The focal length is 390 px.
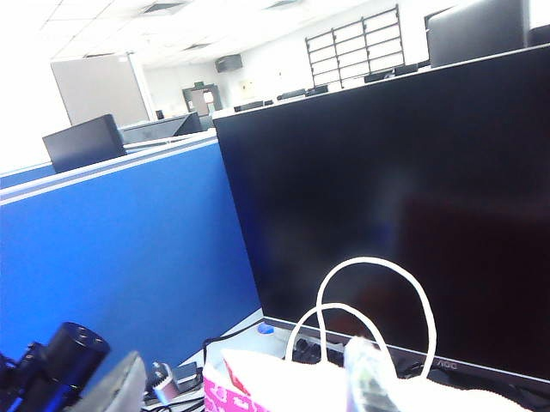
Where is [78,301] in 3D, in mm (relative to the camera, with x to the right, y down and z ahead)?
(-361, 174, 705)

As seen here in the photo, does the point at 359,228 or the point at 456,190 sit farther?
the point at 359,228

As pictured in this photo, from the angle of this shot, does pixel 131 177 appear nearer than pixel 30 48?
Yes

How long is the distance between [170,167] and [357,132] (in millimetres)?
478

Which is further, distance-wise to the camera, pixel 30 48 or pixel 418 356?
pixel 30 48

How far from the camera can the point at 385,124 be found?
443 mm

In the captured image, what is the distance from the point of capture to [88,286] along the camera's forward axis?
0.717 m

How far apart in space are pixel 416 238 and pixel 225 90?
20.831 feet

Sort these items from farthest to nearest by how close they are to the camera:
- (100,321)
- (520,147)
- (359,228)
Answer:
(100,321) > (359,228) > (520,147)

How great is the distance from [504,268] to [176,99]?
218.29 inches

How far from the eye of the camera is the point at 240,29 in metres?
5.890

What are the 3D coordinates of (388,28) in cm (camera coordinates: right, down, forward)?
(144.9, -236.2, 526.8)

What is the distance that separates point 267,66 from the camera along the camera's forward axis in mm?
5967

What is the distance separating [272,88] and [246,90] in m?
0.481

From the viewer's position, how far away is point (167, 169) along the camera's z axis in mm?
812

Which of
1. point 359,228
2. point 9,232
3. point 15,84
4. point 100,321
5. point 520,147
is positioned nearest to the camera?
point 520,147

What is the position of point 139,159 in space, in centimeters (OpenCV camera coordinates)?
(-27.8, -9.0, 77.5)

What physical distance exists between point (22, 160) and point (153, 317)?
229.3cm

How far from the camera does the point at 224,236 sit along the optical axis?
920 mm

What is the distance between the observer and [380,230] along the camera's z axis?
19.28 inches

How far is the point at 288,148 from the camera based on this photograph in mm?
530

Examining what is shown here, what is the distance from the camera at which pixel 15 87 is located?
2518 mm

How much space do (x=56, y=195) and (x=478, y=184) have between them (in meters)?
0.646
